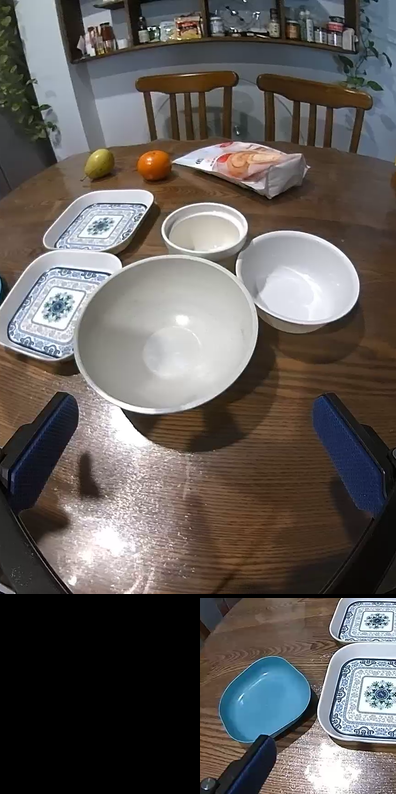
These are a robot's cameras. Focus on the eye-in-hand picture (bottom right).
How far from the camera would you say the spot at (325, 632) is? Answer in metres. 0.366
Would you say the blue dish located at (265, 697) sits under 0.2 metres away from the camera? no
